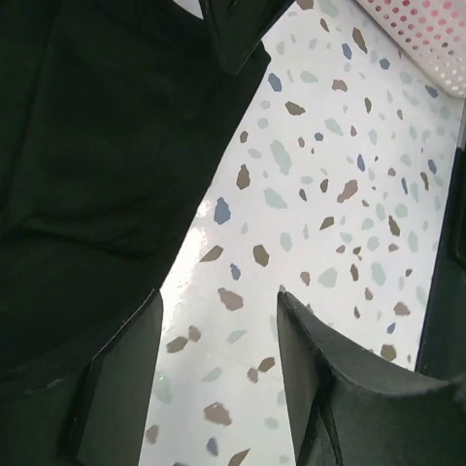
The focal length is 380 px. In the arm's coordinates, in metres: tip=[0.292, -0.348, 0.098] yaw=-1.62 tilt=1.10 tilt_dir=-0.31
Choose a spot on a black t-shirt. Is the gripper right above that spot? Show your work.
Black t-shirt: at (49, 175)
Going straight down, the gripper lands at: (154, 301)
Error right in the picture ≈ -0.063 m
Error up in the picture ≈ 0.068 m
Picture right, in the arm's axes = (cos(yaw), sin(yaw)) = (cos(-1.62), sin(-1.62)) = (-0.049, -0.999)
Picture up, in the arm's axes = (-sin(yaw), cos(yaw)) = (0.999, -0.049)
Move = error right * picture right + error up * picture up = -0.063 * (-0.049, -0.999) + 0.068 * (0.999, -0.049) = (0.071, 0.060) m
New position = tip + move = (0.292, -0.348) + (0.071, 0.060) = (0.363, -0.288) m
Length of the move = sqrt(0.071^2 + 0.060^2) = 0.093 m
Lined up (within 0.02 m)? 0.093 >= 0.02, so no
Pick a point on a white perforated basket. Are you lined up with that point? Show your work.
White perforated basket: at (447, 39)
Going straight down, the gripper lands at: (154, 301)
Error right in the picture ≈ 0.250 m
Error up in the picture ≈ 0.243 m
Picture right, in the arm's axes = (cos(yaw), sin(yaw)) = (cos(-1.62), sin(-1.62)) = (-0.049, -0.999)
Picture up, in the arm's axes = (-sin(yaw), cos(yaw)) = (0.999, -0.049)
Move = error right * picture right + error up * picture up = 0.250 * (-0.049, -0.999) + 0.243 * (0.999, -0.049) = (0.231, -0.262) m
New position = tip + move = (0.292, -0.348) + (0.231, -0.262) = (0.523, -0.610) m
Length of the move = sqrt(0.231^2 + (-0.262)^2) = 0.349 m
Lined up (within 0.02 m)? 0.349 >= 0.02, so no
